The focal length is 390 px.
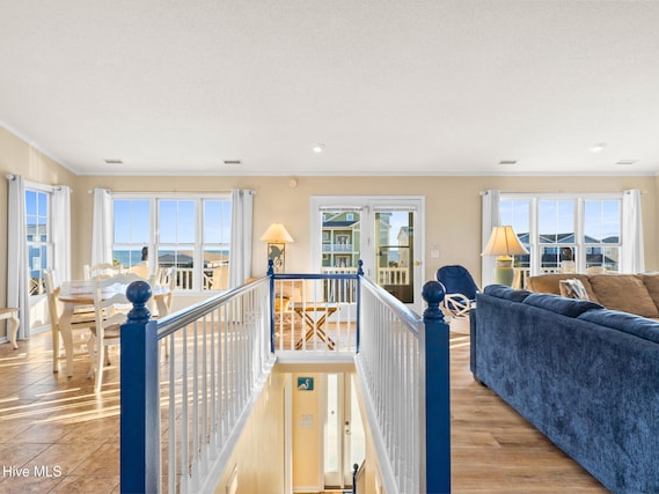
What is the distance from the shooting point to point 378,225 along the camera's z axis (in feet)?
20.1

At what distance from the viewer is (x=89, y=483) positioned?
1.97m

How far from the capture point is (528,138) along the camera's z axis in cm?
500

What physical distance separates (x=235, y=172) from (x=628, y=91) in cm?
496

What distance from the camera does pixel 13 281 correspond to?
480 cm

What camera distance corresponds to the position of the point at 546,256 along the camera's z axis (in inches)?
250

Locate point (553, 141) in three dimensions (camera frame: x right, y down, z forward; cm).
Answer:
(289, -136, 510)

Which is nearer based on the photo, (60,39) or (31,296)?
(60,39)

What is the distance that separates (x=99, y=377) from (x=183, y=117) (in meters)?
2.87

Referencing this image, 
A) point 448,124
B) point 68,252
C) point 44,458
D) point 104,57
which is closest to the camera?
point 44,458

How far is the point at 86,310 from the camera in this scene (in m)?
4.63

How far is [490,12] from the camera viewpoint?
2.92m

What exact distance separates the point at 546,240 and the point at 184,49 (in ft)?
19.0

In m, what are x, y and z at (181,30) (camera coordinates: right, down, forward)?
(-1.17, -1.71, 3.11)

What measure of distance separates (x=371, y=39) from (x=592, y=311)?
2.53 metres

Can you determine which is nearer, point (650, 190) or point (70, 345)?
point (70, 345)

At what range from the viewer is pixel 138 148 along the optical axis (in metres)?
5.29

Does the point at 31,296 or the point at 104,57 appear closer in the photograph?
the point at 104,57

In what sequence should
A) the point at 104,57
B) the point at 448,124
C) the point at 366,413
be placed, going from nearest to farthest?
the point at 366,413
the point at 104,57
the point at 448,124

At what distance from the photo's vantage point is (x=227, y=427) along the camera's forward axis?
2244 millimetres

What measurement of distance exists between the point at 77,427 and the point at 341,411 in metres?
4.59

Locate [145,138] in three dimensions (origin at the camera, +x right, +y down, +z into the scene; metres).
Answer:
(-2.34, -1.39, 4.99)

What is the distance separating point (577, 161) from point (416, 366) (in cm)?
556
